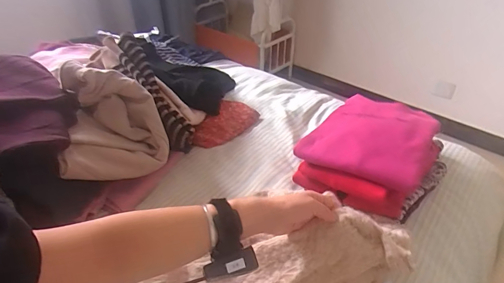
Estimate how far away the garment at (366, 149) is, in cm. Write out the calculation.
Edge pixels: (312, 130), (430, 168)
Physical size ≈ 24.9 cm
Size in pixels = √((430 - 312)² + (168 - 130)²) = 124 px
Focal length ≈ 360 px
Depth = focal length · physical size / size in pixels = 360 · 24.9 / 124 = 72.3 cm
